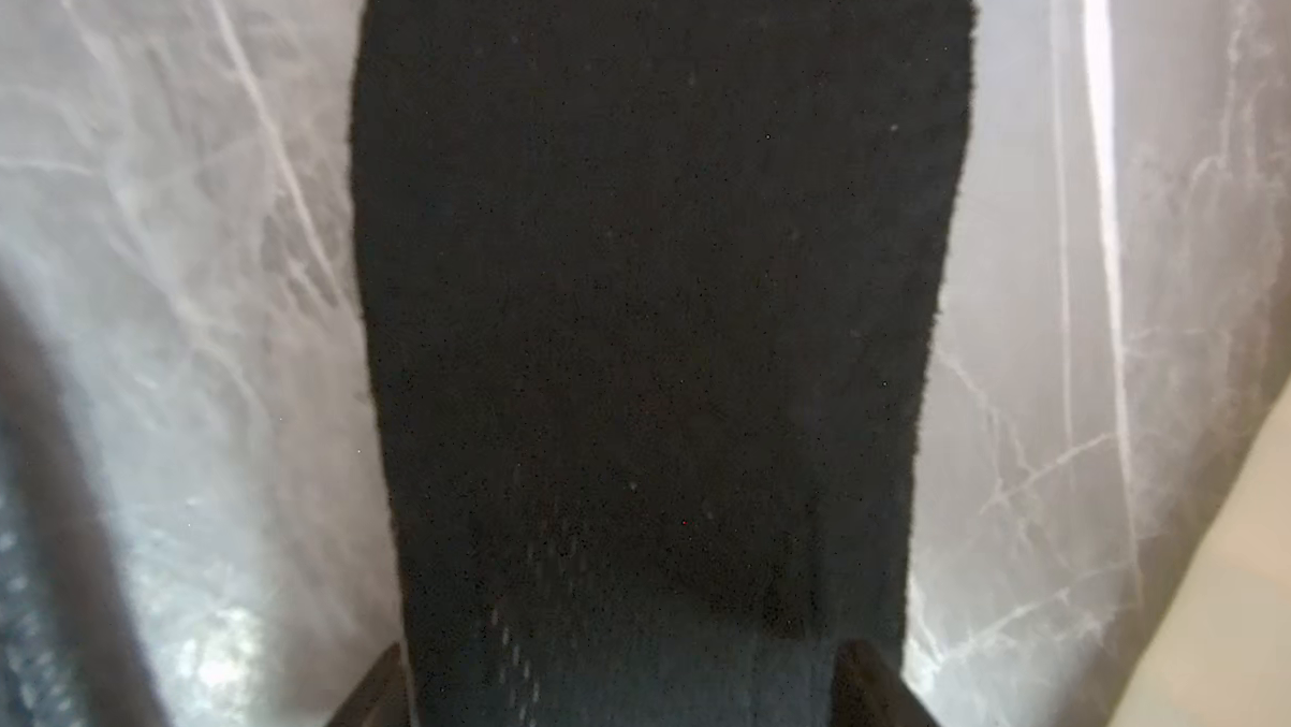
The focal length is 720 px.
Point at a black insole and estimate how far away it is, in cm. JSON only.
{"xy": [669, 55], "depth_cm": 8.9}
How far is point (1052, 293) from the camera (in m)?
0.116
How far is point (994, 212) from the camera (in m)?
0.111
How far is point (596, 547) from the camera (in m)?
0.092
